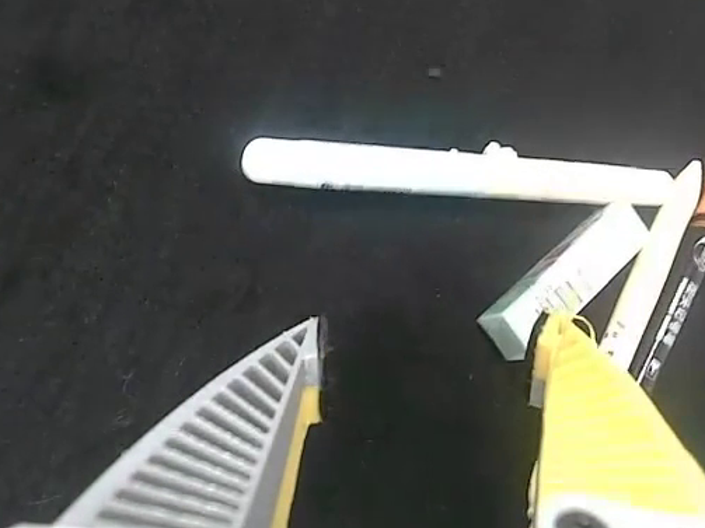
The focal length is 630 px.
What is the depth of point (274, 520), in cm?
9.0
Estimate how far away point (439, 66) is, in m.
0.198
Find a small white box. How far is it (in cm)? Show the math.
Location: (576, 271)
Endpoints: (496, 344), (637, 213)
Apparent size = sqrt((637 - 496)^2 + (344 - 213)^2) = 192 px
Real size: about 6.0 cm
Distance from the camera = focal length * real size / apparent size = 630 * 6.0 / 192 = 19.7 cm
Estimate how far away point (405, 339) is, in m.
0.179
